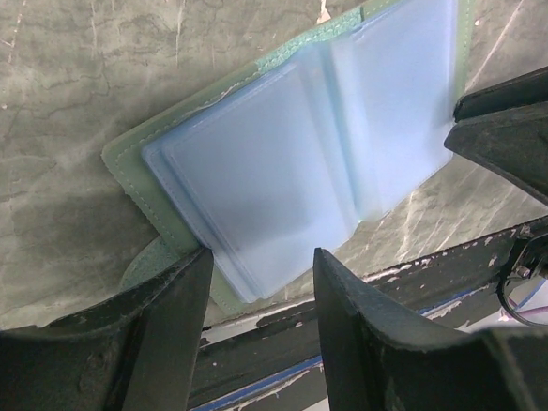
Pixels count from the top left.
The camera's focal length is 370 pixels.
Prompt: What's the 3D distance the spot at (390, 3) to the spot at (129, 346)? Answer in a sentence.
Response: Taking depth into account, the spot at (390, 3) and the spot at (129, 346) are 5.6 inches apart.

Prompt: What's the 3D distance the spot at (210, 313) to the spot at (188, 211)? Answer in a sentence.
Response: Taking depth into account, the spot at (210, 313) and the spot at (188, 211) are 2.6 inches apart.

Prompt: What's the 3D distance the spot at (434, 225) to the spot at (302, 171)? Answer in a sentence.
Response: Taking depth into account, the spot at (434, 225) and the spot at (302, 171) are 5.5 inches apart.

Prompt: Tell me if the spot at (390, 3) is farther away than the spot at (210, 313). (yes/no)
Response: No

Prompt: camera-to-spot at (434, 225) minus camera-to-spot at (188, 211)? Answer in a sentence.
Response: The additional distance from the camera to the spot at (434, 225), beyond the spot at (188, 211), is 4.5 inches.

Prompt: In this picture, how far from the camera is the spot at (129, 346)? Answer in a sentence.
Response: The spot at (129, 346) appears at a camera distance of 2.6 inches.

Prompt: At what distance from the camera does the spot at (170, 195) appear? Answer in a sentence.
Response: The camera is separated from the spot at (170, 195) by 4.9 inches.

